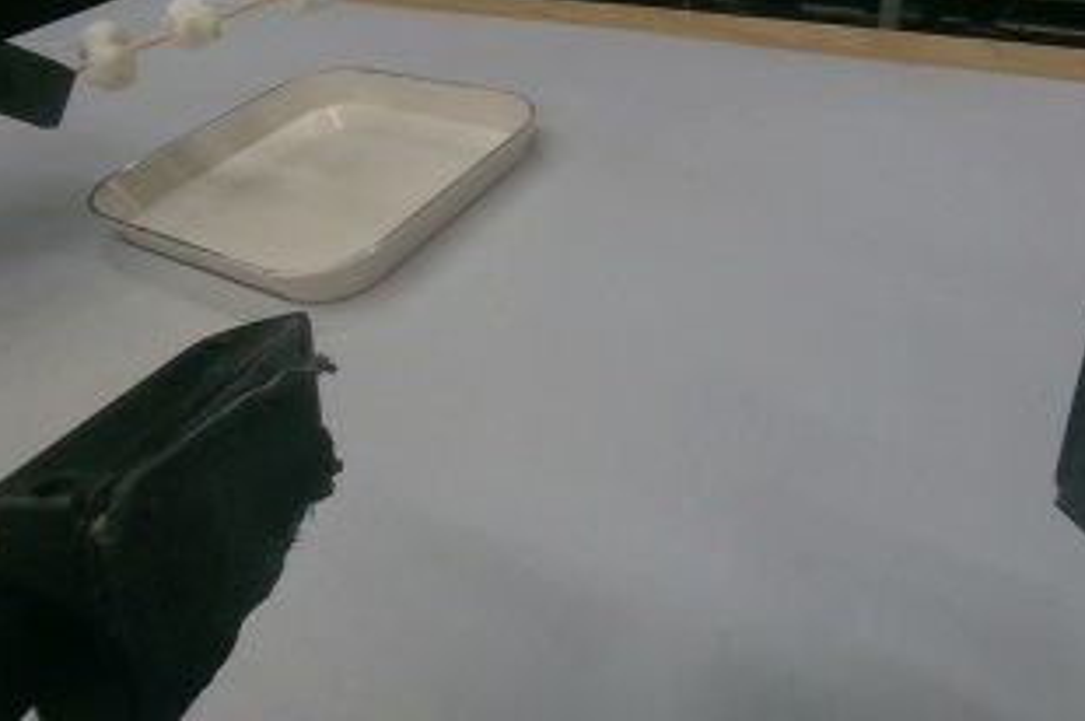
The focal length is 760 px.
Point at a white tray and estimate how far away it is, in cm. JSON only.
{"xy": [295, 197], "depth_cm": 33.0}
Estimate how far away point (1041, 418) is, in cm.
20.7
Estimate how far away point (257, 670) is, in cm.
16.9
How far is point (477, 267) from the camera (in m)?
0.28
